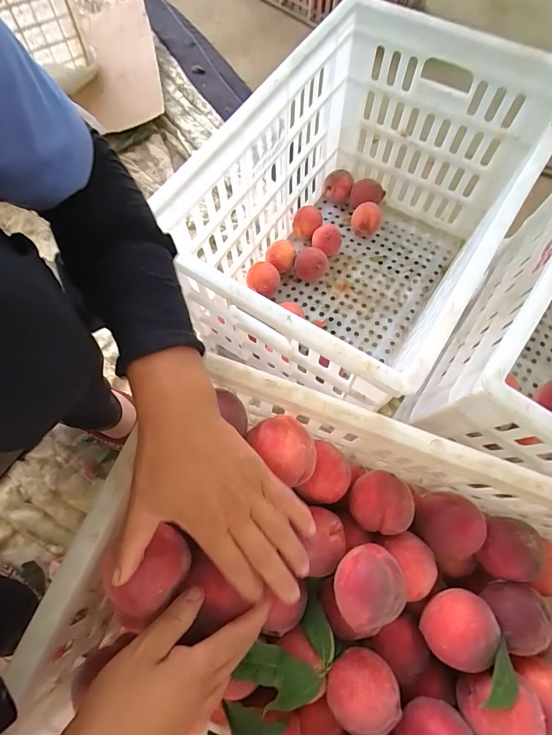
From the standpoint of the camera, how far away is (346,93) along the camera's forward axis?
638 millimetres

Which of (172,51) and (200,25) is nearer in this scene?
(172,51)

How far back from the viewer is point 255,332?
434 mm

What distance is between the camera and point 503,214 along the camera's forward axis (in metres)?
0.38

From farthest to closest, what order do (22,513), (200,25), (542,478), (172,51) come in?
(200,25), (172,51), (22,513), (542,478)

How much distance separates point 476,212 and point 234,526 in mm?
709

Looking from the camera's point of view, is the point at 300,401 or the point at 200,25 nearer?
the point at 300,401

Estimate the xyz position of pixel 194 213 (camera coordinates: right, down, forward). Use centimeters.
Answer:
(-10.5, -19.5, 46.4)

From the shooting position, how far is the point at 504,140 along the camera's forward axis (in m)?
0.57

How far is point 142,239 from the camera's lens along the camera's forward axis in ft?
0.87

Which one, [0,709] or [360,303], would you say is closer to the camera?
[0,709]

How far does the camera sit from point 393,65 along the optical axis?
0.61m

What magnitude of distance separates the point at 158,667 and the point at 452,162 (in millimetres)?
792

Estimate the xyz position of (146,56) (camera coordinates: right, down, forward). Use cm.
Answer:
(-32.0, -76.4, 90.5)

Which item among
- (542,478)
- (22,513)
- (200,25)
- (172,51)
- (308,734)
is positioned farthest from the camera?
(200,25)

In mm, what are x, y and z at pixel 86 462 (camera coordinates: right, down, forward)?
(-310, 157, 577)

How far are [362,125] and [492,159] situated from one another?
236 millimetres

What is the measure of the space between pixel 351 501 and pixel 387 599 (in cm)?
9.9

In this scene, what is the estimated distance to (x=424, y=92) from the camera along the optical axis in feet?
1.90

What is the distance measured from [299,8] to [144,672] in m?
1.50

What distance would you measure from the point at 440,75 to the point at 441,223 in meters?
0.25

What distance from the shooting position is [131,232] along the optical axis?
26.0 centimetres

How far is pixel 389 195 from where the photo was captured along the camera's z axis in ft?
2.50
